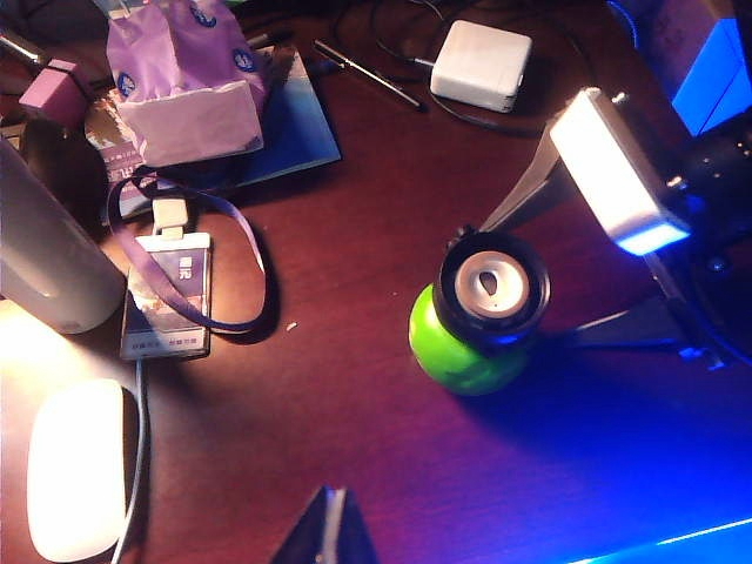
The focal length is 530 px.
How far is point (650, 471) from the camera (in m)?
0.348
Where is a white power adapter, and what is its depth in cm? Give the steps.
Position in the image: (478, 67)
Edges: (439, 54), (522, 76)
Apparent size = sqrt((522 - 439)^2 + (76 - 54)^2) = 86 px
True size ≈ 7.9 cm
Distance = focal length * true size / apparent size = 530 * 7.9 / 86 = 48.7 cm
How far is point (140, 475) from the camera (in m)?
0.351
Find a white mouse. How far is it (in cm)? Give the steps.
Position in the image: (76, 487)
Edges: (28, 471), (125, 471)
Apparent size = 125 - 28 = 97 px
True size ≈ 6.2 cm
Distance = focal length * true size / apparent size = 530 * 6.2 / 97 = 33.9 cm
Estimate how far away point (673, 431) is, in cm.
36.0
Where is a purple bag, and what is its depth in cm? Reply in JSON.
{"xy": [186, 69], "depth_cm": 39.9}
